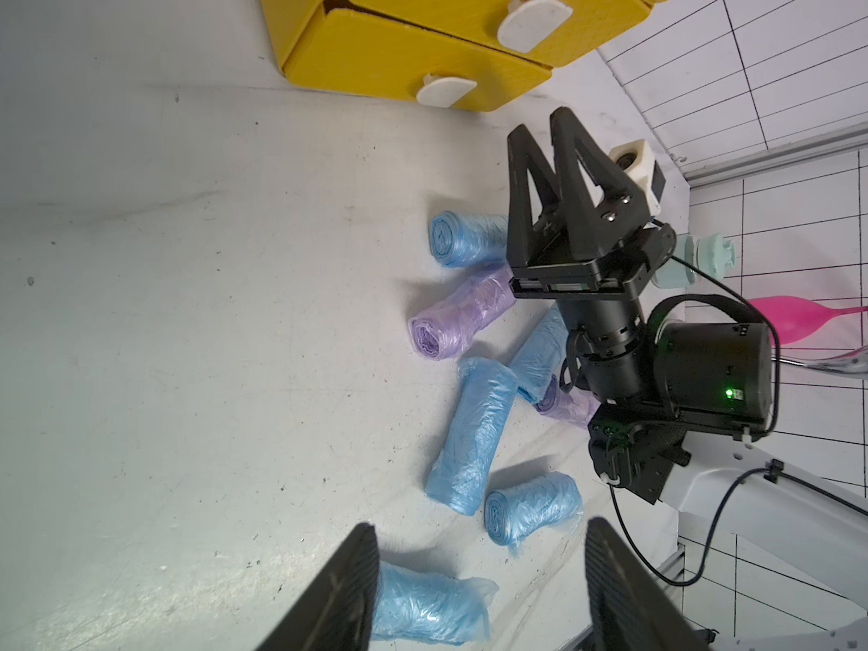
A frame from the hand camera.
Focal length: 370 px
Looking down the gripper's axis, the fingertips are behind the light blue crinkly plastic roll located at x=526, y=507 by 0.160 meters.
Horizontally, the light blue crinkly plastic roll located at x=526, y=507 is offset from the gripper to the right.
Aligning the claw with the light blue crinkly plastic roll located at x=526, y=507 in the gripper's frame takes 0.049 meters to the right and 0.193 meters down.
